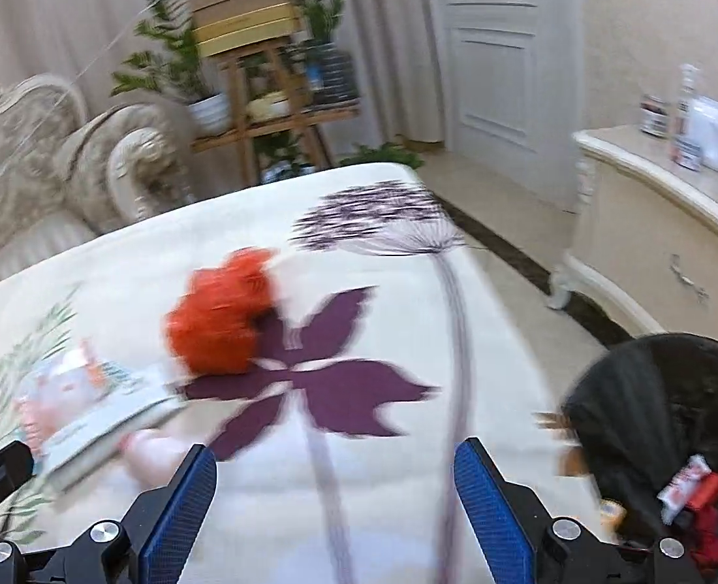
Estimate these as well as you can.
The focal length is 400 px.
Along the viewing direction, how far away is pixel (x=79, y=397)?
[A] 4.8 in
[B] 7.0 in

B

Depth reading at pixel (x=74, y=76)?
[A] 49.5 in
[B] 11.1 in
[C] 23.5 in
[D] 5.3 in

A

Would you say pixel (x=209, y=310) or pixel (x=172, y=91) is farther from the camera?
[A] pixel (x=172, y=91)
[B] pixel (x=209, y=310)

A

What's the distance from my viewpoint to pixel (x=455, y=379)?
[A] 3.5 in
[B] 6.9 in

B

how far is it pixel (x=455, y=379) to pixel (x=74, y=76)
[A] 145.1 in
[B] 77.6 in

B

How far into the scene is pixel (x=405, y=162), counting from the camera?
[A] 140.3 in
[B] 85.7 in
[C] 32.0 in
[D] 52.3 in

D

